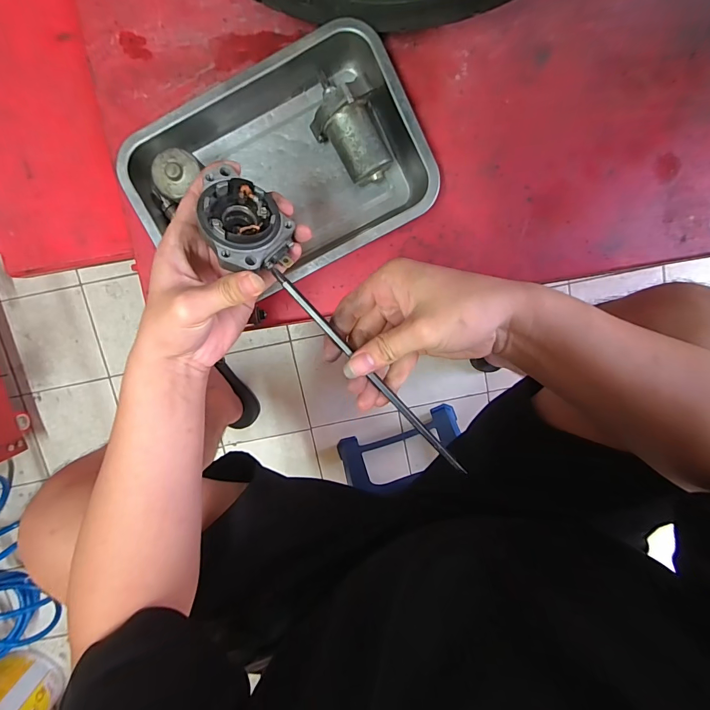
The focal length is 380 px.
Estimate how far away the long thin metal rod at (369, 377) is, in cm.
28.5
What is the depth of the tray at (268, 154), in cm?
42.6
